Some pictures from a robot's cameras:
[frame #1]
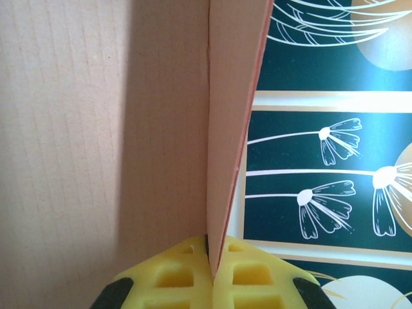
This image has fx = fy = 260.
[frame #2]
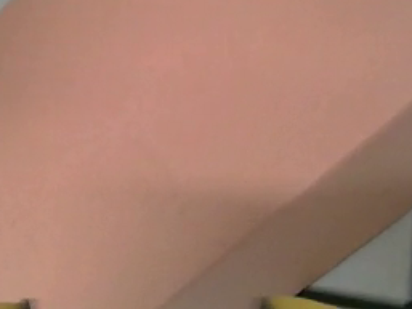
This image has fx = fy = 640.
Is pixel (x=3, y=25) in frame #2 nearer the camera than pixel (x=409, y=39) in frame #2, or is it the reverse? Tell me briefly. Pixel (x=409, y=39) in frame #2 is closer.
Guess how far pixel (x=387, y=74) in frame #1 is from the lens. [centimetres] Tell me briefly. Close to 51.3 cm.
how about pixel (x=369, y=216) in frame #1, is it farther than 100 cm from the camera no
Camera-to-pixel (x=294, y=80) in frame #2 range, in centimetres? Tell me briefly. 13.2 cm from the camera.
